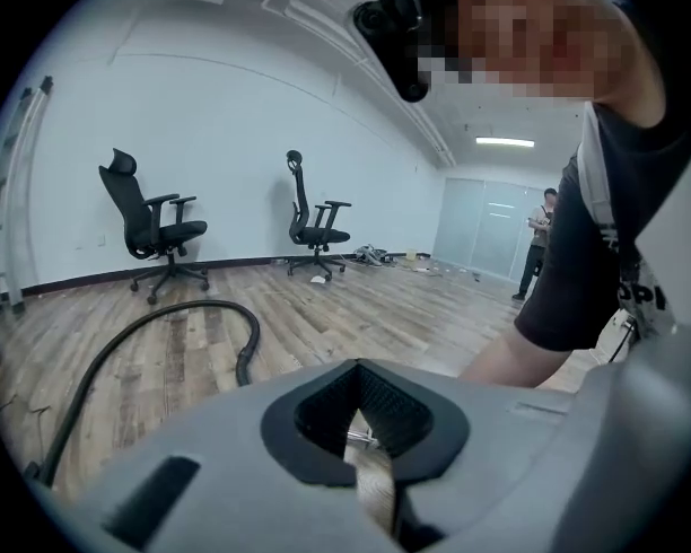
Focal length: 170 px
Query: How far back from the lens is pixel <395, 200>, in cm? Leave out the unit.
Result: 303.6
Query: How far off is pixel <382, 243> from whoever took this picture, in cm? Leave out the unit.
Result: 312.8
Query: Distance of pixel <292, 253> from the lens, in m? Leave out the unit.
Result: 2.061
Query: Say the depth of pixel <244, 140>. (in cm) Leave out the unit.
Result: 127.6
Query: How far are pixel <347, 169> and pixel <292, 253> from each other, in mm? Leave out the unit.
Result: 1373
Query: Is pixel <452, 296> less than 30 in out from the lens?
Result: nope
